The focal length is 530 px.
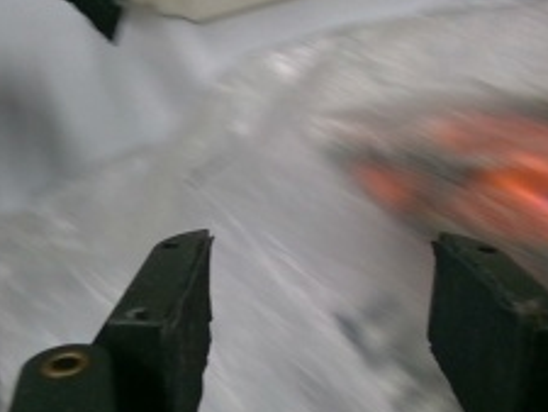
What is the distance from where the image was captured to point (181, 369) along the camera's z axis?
7.4cm

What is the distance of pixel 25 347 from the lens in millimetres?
203

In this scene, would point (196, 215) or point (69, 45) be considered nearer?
point (196, 215)

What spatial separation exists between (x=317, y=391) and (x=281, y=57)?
19.1cm

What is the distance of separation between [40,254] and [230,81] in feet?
0.443

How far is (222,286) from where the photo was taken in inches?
8.57

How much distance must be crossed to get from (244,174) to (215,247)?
0.139 ft

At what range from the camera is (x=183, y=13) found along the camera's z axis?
1.052 feet

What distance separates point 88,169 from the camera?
0.848 feet

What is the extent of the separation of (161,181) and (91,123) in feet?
0.192

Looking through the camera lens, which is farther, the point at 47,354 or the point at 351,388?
the point at 351,388

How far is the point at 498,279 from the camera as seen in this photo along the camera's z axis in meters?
0.082

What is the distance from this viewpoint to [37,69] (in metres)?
0.304

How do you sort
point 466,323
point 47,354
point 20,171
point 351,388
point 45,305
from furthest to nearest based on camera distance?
point 20,171 → point 45,305 → point 351,388 → point 466,323 → point 47,354

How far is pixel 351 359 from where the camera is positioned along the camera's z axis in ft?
0.646

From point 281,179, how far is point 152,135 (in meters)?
0.072

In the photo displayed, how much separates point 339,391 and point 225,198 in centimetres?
10.1

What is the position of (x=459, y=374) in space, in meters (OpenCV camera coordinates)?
(0.032, 0.029, 0.089)

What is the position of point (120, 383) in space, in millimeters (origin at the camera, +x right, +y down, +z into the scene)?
(-20, 24, 69)

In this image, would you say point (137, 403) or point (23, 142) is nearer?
point (137, 403)

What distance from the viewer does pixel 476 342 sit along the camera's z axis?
8.3cm

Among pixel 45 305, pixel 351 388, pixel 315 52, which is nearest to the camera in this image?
pixel 351 388

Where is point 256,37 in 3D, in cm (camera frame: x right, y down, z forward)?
(-1.0, -9.9, 31.7)
